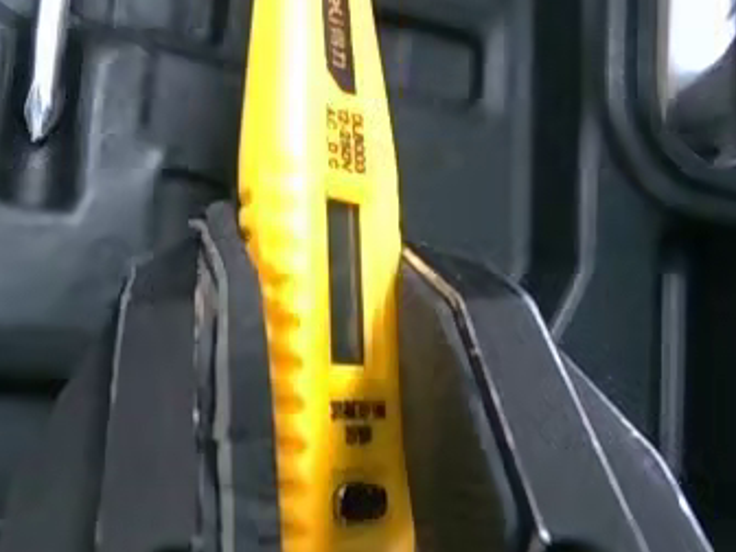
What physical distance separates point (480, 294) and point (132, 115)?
6.0 centimetres

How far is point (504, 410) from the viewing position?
6.6 cm

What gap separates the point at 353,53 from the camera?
0.098m

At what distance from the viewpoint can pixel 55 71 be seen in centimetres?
11.0

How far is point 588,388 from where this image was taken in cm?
6.9

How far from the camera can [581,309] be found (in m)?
0.148

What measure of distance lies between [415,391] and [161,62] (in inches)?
2.55

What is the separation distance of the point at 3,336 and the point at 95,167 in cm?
2.5

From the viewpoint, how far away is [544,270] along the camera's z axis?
0.498 feet

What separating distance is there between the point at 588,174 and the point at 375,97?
6.4 centimetres

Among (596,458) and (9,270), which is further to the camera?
(9,270)

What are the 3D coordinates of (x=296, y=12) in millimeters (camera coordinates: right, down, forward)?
(-8, -29, 94)

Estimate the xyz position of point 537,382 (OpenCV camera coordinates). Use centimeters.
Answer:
(1.3, 0.8, 6.9)

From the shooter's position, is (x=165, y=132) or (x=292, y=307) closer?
(x=292, y=307)

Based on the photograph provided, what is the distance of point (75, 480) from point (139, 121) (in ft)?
0.222

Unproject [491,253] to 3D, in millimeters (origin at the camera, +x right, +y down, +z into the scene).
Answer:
(20, -4, 147)

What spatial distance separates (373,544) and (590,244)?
8.0 cm

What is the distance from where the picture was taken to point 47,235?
10.7 cm

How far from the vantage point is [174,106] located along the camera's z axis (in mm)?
119

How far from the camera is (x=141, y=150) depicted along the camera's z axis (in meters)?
0.115

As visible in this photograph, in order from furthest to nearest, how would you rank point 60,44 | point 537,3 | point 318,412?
1. point 537,3
2. point 60,44
3. point 318,412

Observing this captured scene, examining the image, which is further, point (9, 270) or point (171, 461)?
point (9, 270)

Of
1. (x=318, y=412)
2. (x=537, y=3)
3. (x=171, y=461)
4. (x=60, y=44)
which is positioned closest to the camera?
(x=171, y=461)
